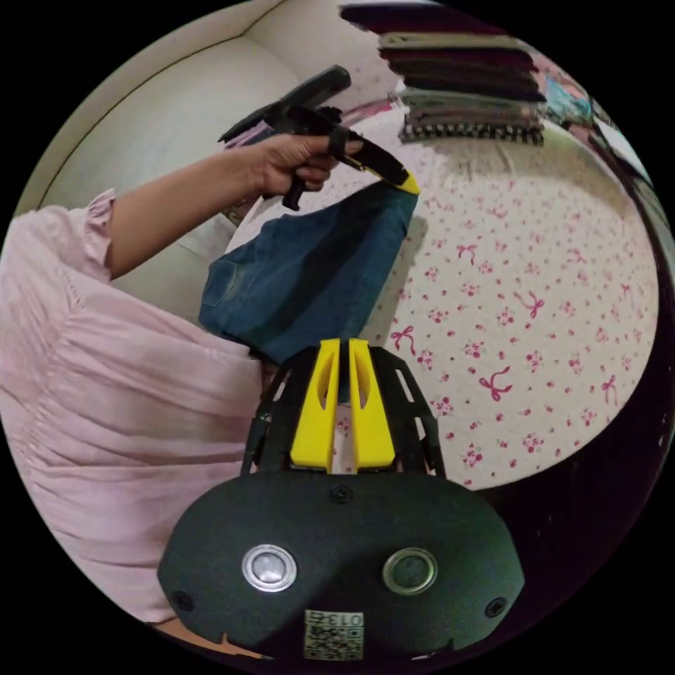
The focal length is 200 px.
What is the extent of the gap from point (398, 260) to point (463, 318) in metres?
0.119

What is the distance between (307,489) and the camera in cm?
4.5

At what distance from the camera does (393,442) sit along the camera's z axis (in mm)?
63

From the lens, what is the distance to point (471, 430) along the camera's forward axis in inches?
5.77

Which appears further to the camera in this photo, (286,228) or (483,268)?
(286,228)

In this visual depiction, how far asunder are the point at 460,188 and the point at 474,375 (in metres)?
0.298

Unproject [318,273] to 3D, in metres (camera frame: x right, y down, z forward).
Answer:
(-0.026, -0.106, 0.284)

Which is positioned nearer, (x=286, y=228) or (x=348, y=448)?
(x=348, y=448)

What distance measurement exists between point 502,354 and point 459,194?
259 millimetres

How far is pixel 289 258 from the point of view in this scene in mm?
350

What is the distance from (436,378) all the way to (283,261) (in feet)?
1.103

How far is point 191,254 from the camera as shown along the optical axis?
1.466 m

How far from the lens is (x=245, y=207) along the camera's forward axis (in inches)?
55.15

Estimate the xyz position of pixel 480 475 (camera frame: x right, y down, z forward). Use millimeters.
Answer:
(134, 122, 126)

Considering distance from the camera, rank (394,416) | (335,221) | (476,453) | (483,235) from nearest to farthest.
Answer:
(394,416), (476,453), (483,235), (335,221)

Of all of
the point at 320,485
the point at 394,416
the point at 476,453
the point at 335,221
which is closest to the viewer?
the point at 320,485

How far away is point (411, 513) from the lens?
0.125 feet

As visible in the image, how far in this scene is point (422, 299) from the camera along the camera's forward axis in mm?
212

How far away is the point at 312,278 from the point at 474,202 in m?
0.281

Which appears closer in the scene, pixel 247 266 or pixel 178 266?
pixel 247 266

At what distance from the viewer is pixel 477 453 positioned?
0.136 metres

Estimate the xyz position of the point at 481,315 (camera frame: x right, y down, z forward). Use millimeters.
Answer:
(152, -29, 171)

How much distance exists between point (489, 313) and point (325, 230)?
284 millimetres
